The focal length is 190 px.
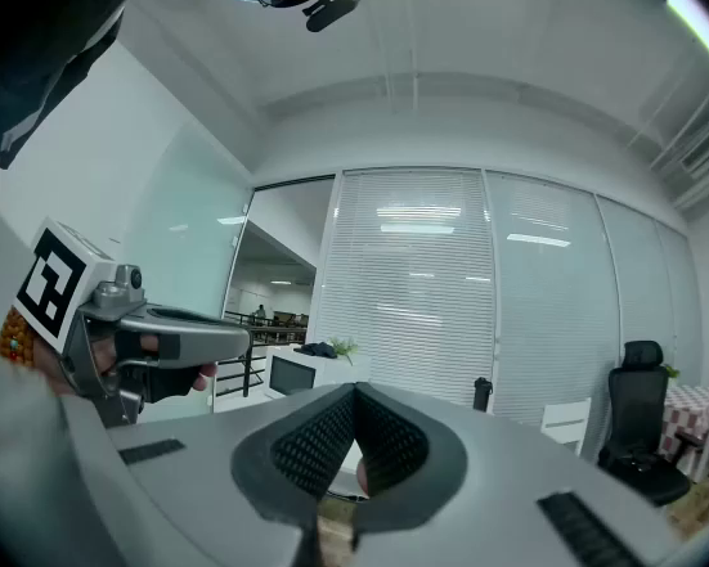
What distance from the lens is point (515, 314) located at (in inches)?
36.12

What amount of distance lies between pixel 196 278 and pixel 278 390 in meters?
1.086

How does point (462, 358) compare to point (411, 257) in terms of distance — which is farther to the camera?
point (411, 257)

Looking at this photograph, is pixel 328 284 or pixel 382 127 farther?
pixel 382 127

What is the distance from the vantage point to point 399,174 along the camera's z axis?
1356 millimetres

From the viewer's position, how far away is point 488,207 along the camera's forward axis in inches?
43.44

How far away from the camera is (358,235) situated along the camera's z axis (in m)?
1.309

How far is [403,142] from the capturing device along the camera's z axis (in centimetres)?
137.7

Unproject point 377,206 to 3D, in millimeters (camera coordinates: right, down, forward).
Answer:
(163, -551, 1330)

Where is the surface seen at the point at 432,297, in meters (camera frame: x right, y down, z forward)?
(0.459, 0.081, 1.086)

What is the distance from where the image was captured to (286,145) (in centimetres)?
171.1

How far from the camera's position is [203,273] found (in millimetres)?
1299

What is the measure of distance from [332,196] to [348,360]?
1180mm

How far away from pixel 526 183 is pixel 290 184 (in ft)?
6.347

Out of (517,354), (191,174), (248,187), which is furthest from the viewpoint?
(248,187)

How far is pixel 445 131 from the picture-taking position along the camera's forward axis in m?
1.315

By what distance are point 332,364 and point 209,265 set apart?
1.325 metres

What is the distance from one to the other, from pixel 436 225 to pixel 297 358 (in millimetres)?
1121

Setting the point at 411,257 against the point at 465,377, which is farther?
the point at 411,257

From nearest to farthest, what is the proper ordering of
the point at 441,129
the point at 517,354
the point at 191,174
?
the point at 517,354 → the point at 191,174 → the point at 441,129

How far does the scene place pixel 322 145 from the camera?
1.575 metres

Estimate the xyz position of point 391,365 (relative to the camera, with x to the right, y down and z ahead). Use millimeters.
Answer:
(213, 472, 1046)

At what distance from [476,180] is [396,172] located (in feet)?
1.952
